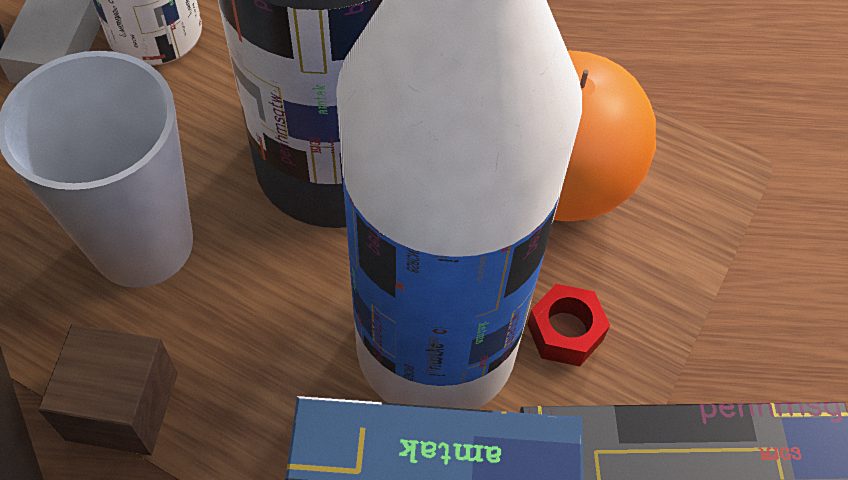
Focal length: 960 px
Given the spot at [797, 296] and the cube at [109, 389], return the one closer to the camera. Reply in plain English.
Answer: In the depth comparison of the spot at [797, 296] and the cube at [109, 389], the closer one is the cube at [109, 389].
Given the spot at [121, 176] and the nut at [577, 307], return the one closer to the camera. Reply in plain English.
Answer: In the depth comparison of the spot at [121, 176] and the nut at [577, 307], the closer one is the spot at [121, 176].
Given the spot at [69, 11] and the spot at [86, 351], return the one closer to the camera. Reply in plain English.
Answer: In the depth comparison of the spot at [69, 11] and the spot at [86, 351], the closer one is the spot at [86, 351].
